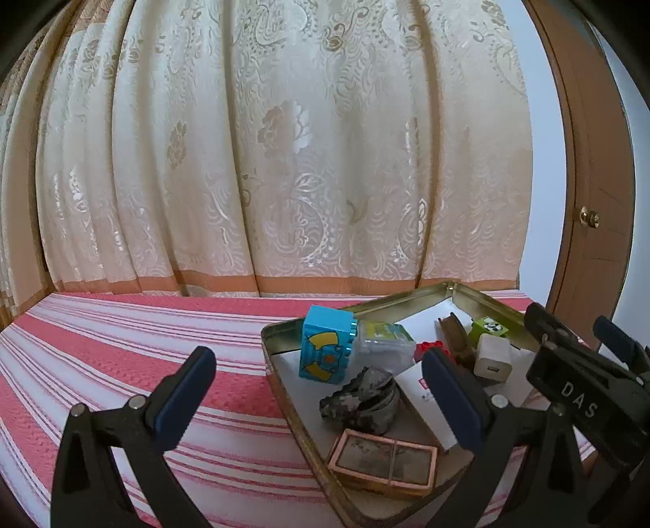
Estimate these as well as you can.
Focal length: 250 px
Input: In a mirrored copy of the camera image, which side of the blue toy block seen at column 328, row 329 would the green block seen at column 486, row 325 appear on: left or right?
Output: left
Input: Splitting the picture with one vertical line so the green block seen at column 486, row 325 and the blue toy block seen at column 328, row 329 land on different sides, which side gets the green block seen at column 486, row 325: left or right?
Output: right
